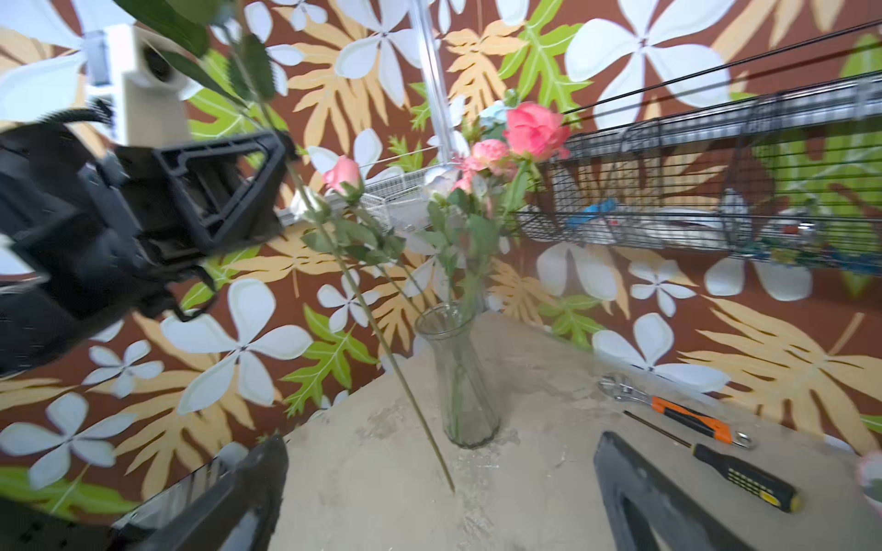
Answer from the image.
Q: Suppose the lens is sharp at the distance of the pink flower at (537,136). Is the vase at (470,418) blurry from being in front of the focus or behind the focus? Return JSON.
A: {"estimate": "behind the focus"}
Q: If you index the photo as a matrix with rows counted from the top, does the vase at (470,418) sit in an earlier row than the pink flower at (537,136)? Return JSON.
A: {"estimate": "no"}
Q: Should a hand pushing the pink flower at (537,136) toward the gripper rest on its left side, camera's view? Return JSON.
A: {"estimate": "no"}
